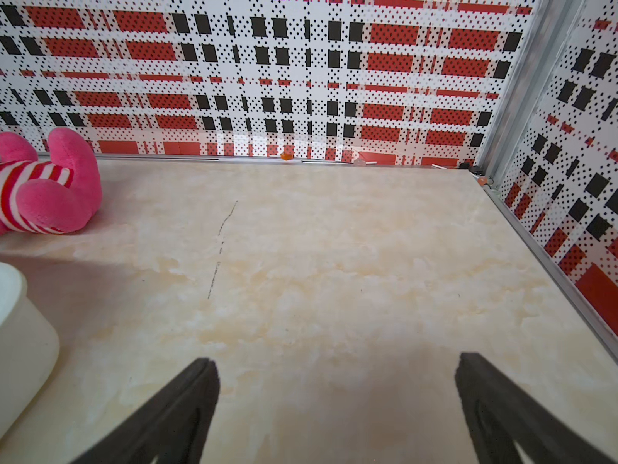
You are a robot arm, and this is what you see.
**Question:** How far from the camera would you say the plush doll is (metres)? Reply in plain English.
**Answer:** 0.24 metres from the camera.

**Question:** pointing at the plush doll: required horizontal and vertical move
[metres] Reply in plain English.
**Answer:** Jog 0.28 metres to the left and 0.01 metres up.

